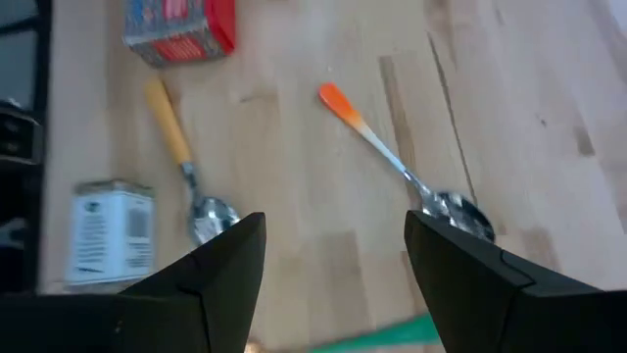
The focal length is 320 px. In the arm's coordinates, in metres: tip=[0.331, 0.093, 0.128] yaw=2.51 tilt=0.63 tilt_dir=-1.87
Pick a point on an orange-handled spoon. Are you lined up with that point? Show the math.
Orange-handled spoon: pixel (393, 156)
Spot straight below the gripper: (368, 238)
Error right in the picture ≈ 0.021 m
Error up in the picture ≈ 0.061 m
Picture right, in the arm's axes = (cos(yaw), sin(yaw)) = (cos(2.51), sin(2.51)) = (-0.807, 0.590)
Picture up, in the arm's axes = (-sin(yaw), cos(yaw)) = (-0.590, -0.807)
Move = error right × picture right + error up × picture up = 0.021 × (-0.807, 0.590) + 0.061 × (-0.590, -0.807) = (-0.053, -0.037) m
New position = tip + move = (0.331, 0.093) + (-0.053, -0.037) = (0.278, 0.056) m
Distance to move = √((-0.053)² + (-0.037)²) = 0.065 m
Lined up (within 0.02 m)? 0.065 ≥ 0.02, so no
